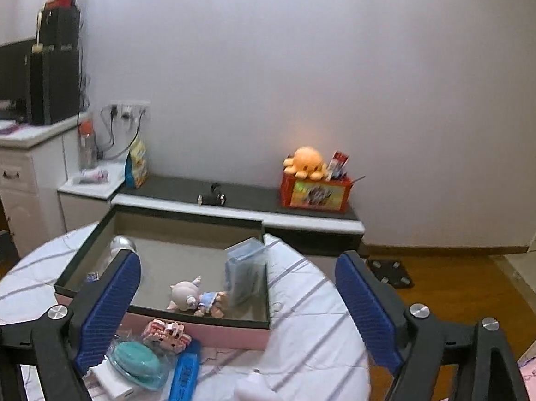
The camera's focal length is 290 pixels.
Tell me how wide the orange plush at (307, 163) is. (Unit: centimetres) about 19.1 centimetres
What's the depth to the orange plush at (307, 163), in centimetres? about 126.0 centimetres
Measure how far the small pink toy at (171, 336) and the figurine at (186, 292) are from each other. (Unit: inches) about 2.9 inches
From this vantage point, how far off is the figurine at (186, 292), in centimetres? about 34.3 centimetres
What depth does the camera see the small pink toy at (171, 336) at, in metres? about 0.275 metres
